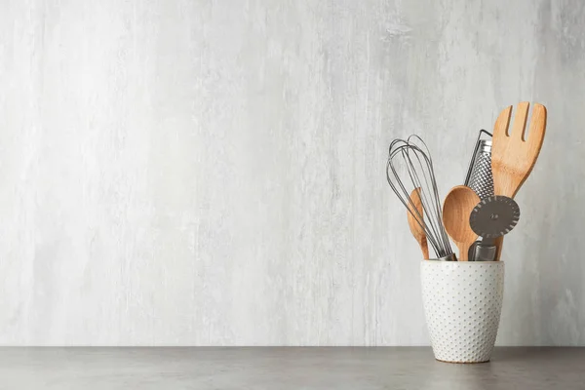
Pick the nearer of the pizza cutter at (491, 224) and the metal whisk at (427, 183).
pizza cutter
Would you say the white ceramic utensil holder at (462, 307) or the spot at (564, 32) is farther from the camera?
spot at (564, 32)
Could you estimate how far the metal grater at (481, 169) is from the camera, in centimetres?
124.0
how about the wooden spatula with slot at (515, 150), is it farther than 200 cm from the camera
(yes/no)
no
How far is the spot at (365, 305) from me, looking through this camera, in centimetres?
133.2
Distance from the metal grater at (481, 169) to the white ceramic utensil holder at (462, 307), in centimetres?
17.6
